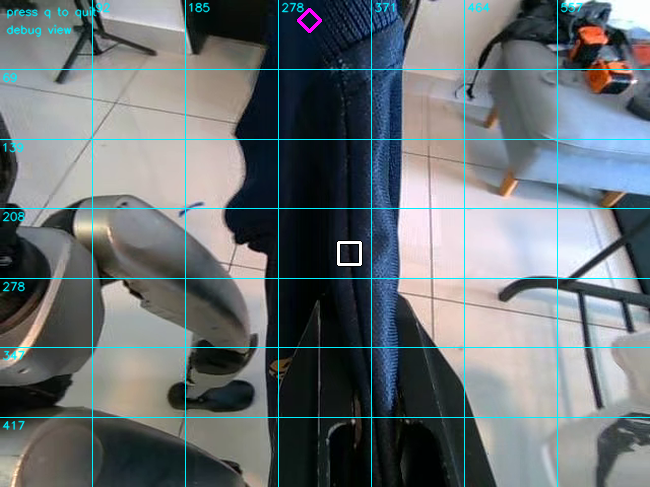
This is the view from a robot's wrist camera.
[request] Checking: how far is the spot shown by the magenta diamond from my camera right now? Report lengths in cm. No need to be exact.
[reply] 8 centimetres
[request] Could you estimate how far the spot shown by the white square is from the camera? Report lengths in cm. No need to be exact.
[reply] 7 centimetres
